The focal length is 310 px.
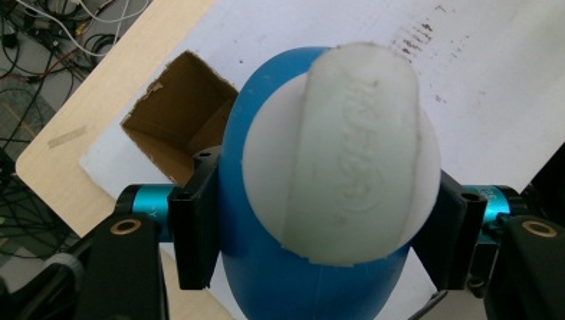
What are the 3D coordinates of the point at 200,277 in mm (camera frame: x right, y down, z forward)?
(-22, 31, 82)

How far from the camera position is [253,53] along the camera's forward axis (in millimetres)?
450

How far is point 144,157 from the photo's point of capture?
1.492ft

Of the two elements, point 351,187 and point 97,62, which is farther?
point 97,62

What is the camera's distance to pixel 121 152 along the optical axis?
45.8 cm

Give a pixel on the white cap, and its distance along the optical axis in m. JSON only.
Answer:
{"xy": [357, 151], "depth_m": 0.059}

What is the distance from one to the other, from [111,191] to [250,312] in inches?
17.19

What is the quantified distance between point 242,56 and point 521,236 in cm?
43.3

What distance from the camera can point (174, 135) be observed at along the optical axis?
1.279 ft

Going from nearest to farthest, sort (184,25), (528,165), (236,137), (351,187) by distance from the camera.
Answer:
(351,187) → (236,137) → (528,165) → (184,25)

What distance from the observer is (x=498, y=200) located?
0.272 feet

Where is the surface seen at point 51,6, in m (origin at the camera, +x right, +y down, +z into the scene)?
(-0.879, -0.584, 1.187)

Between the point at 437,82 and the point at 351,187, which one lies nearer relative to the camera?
the point at 351,187

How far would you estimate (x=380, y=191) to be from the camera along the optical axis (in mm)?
61

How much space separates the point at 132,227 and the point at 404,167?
0.197ft

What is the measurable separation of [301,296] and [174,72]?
266 millimetres

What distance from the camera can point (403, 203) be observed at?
0.062m

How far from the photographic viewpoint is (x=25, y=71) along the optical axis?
3.877ft
